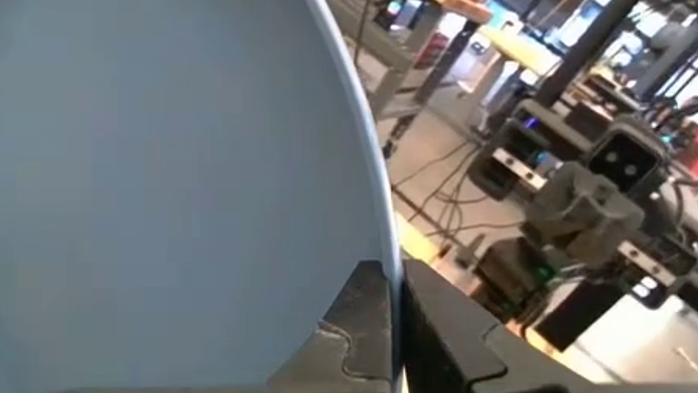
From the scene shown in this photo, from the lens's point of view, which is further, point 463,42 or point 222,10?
point 463,42

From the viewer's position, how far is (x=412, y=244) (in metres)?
0.767

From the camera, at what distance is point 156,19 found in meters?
0.129

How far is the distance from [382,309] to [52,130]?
0.418 ft

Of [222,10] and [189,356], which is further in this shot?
[189,356]

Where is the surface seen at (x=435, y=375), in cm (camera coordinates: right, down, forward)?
(1.3, 2.6, 7.3)

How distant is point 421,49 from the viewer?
215.9 centimetres

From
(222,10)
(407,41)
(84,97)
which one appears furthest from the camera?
(407,41)

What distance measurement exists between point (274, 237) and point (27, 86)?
9.5 centimetres

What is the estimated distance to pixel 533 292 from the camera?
22.18 inches

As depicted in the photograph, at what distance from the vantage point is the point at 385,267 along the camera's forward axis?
0.098 metres

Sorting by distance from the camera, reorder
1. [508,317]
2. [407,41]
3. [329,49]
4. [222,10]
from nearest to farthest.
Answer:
1. [329,49]
2. [222,10]
3. [508,317]
4. [407,41]

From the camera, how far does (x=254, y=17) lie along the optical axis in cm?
11.5

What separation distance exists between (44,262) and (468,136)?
404.0 centimetres

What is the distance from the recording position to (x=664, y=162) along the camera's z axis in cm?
42.5

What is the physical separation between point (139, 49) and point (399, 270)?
9.3 centimetres

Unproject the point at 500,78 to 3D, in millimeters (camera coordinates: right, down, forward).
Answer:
(1263, -978, 4203)

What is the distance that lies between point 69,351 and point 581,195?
35.5 centimetres

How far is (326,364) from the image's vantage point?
6.3 centimetres

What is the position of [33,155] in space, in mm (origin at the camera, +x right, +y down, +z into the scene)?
(-100, -13, 158)

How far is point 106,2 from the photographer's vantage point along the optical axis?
0.442 feet

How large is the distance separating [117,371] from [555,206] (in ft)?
1.149

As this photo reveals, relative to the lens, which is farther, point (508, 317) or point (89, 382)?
point (508, 317)
